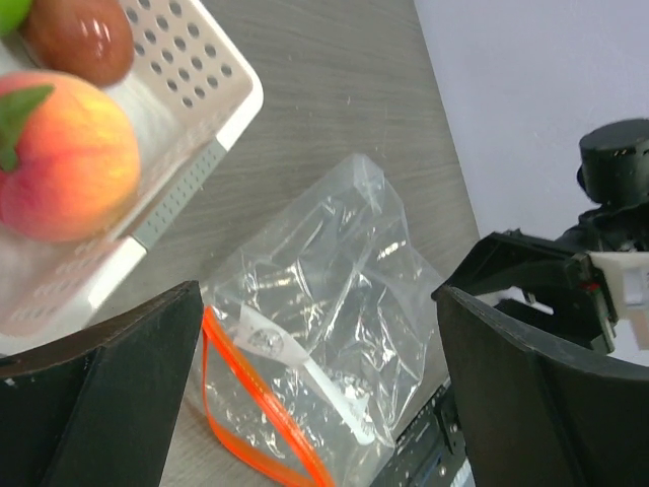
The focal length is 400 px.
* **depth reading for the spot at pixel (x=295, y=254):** 378 mm
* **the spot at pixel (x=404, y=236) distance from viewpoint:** 535 mm
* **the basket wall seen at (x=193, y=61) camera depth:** 265 mm
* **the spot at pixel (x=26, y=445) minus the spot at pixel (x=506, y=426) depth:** -29 mm
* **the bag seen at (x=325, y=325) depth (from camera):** 390 mm
